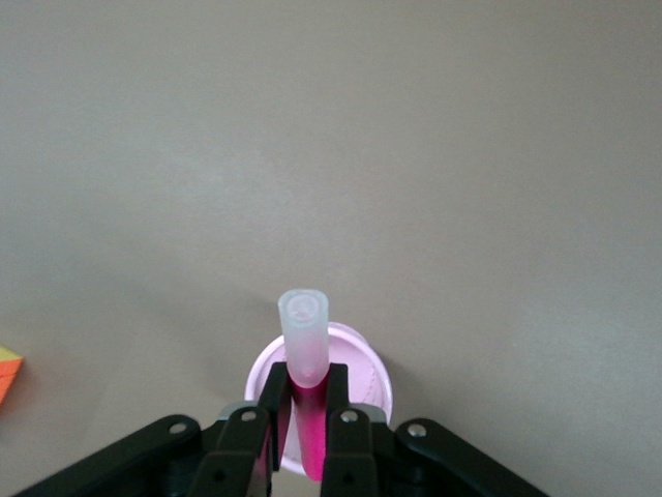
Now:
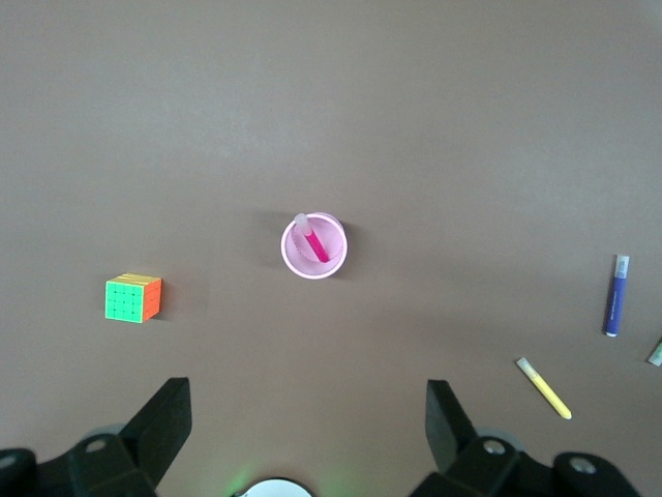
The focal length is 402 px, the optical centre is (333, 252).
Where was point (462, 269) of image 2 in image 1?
out of view
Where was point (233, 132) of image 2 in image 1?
[239, 148]
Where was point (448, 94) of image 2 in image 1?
[616, 188]
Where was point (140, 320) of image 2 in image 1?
out of view
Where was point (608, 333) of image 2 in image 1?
out of view
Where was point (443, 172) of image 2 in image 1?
[583, 316]
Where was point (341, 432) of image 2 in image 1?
out of view
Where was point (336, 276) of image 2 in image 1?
hidden
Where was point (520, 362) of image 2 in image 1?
out of view
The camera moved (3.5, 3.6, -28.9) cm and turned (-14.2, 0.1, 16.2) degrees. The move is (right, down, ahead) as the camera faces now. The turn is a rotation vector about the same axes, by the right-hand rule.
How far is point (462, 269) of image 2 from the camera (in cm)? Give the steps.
Match in image 1: out of view, so can't triangulate
Estimated depth ≈ 64.3 cm
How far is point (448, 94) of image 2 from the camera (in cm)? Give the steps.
Match in image 1: (616, 188)
Lens distortion: small
Without the rotation = (616, 188) rotated by (14.2, -0.1, -16.2) degrees = (597, -7)
Disparity in x = 597 − 448 = 149 px
Pixels from centre = 597 − 333 = 264 px
Depth = (focal length × move right − pixels from centre × move ahead) / disparity = (402 × 3.5 − 264 × (-28.9)) / 149 = (1407 − (-7629.6)) / 149 = 9036.6 / 149 = 60.6 cm
